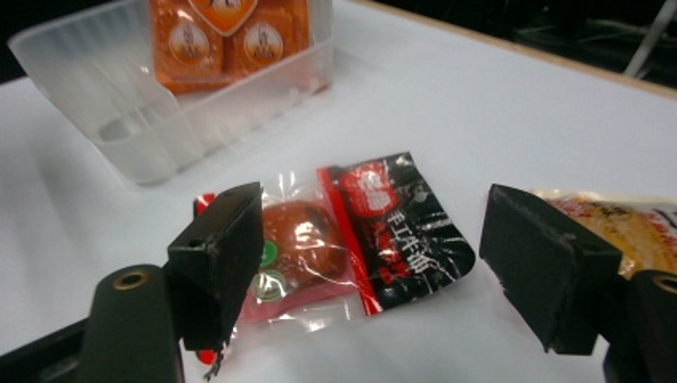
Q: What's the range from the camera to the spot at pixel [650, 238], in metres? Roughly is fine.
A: 0.19 metres
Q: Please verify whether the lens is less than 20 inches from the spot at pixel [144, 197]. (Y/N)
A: Y
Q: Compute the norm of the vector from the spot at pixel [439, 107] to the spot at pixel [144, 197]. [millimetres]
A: 261 millimetres
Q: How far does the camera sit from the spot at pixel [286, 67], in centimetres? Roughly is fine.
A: 30 centimetres
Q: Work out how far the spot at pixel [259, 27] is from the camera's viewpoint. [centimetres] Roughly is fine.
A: 32 centimetres
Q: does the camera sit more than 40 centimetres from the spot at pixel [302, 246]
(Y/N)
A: N
